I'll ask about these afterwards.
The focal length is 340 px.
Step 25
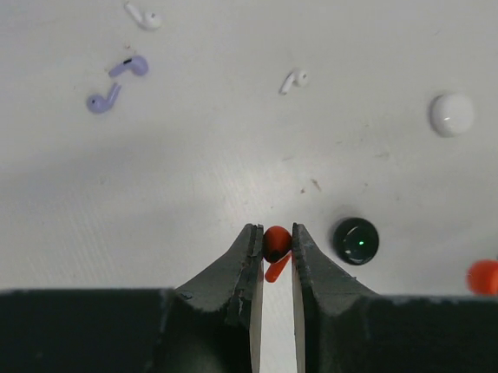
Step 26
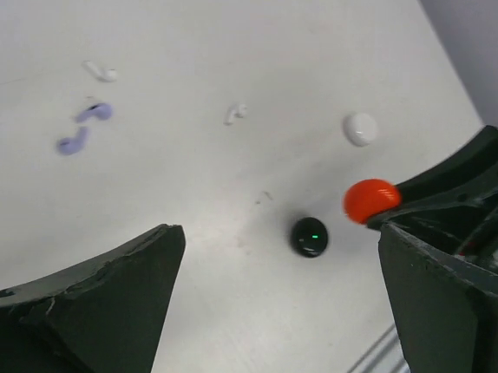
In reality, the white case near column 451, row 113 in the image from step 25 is 5.1 cm wide.
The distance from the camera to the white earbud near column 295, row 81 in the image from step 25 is 34.2 cm.
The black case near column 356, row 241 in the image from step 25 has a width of 4.7 cm.
